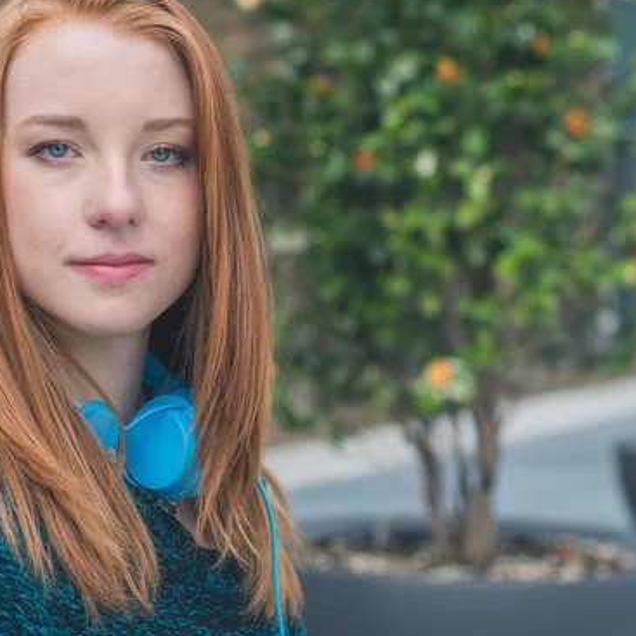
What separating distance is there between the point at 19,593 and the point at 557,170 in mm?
2791

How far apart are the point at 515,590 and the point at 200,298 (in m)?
1.84

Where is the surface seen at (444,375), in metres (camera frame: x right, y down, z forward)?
(0.28, 0.13, 3.68)

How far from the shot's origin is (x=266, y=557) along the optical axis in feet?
5.12

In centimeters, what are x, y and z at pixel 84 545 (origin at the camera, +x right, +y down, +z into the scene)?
(-19, 18, 134)

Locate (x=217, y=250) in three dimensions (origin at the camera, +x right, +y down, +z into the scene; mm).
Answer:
(-91, -61, 1506)

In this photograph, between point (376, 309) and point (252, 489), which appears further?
point (376, 309)

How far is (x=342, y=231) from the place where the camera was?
12.4 ft

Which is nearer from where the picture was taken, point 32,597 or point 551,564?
point 32,597

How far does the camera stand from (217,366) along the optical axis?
156 centimetres

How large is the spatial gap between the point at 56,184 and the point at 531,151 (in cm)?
260

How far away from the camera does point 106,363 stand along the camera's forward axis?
154 cm

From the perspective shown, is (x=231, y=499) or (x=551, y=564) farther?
(x=551, y=564)

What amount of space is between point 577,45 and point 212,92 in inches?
96.8

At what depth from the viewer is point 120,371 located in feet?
5.10

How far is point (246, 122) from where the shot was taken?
3916 millimetres

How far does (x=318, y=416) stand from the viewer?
3982 millimetres

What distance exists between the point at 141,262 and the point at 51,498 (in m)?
0.22

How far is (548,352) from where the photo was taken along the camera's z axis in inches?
160

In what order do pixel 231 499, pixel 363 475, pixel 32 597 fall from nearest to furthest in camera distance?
pixel 32 597 → pixel 231 499 → pixel 363 475

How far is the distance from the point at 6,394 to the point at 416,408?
8.24 feet

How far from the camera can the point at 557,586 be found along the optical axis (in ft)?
10.7

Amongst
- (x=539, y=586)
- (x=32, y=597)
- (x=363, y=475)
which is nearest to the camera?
(x=32, y=597)
